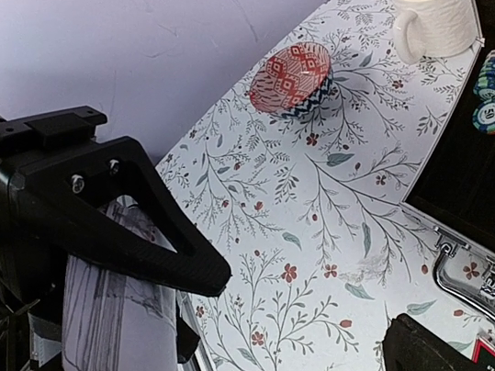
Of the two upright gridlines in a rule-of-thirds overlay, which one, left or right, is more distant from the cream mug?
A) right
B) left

B) left

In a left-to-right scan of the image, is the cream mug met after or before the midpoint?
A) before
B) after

B) after

